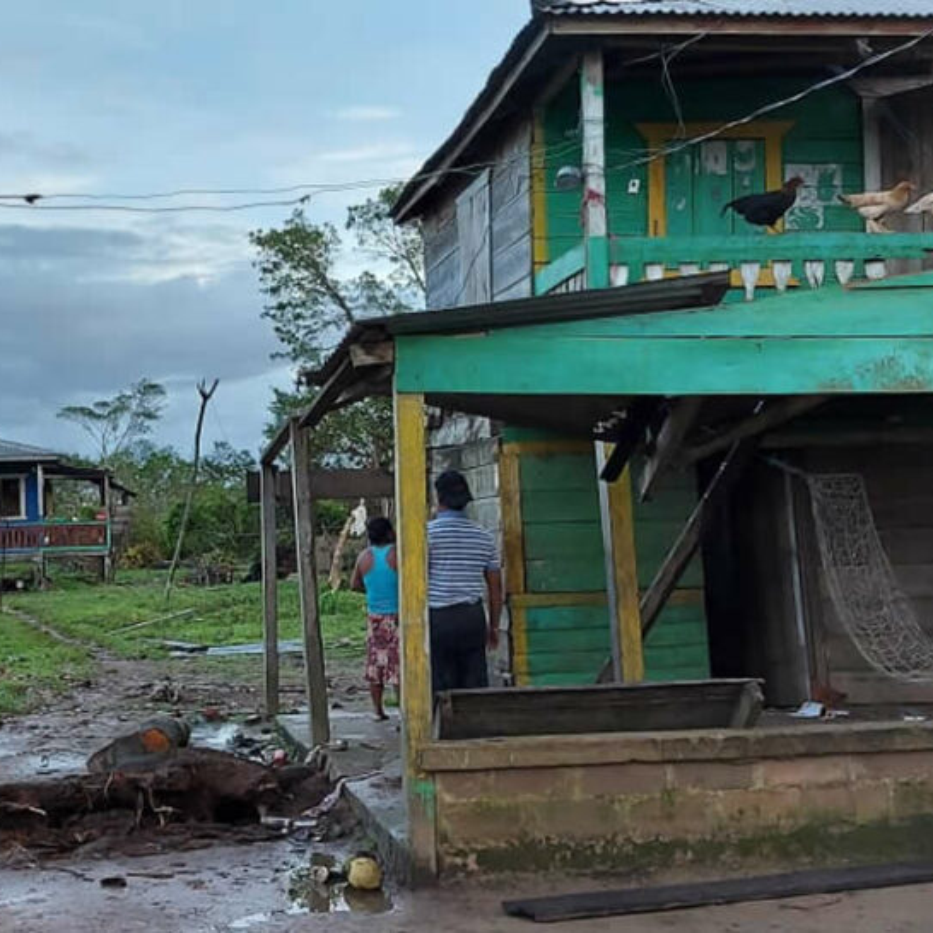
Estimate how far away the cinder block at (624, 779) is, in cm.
576.2
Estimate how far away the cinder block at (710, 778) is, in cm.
580.5
